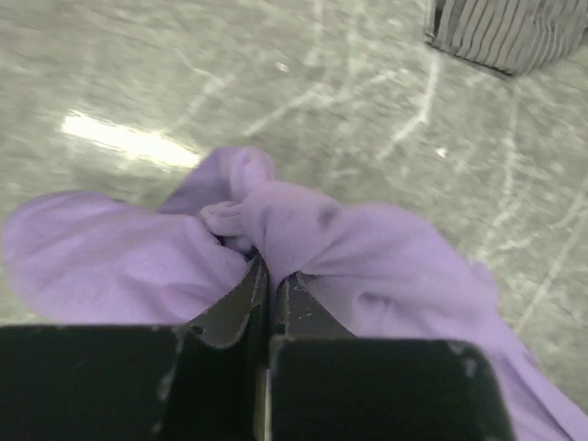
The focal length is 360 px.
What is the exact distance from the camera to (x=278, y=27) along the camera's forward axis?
29.9 centimetres

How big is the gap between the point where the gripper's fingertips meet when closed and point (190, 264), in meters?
0.05

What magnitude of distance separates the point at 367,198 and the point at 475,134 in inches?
5.48

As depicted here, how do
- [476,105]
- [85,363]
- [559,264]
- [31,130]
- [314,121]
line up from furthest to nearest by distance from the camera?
[559,264]
[476,105]
[314,121]
[31,130]
[85,363]

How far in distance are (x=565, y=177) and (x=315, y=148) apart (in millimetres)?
307

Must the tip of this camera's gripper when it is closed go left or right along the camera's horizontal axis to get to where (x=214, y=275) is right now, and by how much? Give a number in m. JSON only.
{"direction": "left", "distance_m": 0.031}

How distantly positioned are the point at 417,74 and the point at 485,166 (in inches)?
4.77

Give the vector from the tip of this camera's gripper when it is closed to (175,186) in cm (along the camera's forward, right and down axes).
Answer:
(13.6, -8.7, -4.7)

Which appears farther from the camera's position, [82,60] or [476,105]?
[476,105]

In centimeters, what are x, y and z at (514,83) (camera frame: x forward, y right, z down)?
(37.6, 23.5, -14.8)

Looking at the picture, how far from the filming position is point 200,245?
0.17 m

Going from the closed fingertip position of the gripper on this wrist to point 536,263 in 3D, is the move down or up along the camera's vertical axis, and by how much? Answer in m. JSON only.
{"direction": "down", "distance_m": 0.028}

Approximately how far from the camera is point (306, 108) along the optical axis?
31.1 centimetres

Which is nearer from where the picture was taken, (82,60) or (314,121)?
(82,60)

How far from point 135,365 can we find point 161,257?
5.99 inches

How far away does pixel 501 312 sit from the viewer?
0.40 meters

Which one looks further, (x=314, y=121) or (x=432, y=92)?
(x=432, y=92)

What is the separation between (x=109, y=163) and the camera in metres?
0.27

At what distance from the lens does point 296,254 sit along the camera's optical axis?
0.465ft

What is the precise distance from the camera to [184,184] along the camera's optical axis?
0.27 metres

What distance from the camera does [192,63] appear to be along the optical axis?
281mm

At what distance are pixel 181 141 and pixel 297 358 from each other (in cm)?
27.7

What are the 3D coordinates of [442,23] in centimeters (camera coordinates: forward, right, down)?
(33.8, 14.2, -19.0)

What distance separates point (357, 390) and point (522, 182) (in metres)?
0.44

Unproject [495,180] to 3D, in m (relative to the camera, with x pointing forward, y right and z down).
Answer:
(0.379, 0.215, -0.045)

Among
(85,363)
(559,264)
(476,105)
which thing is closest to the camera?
(85,363)

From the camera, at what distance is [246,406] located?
6.4cm
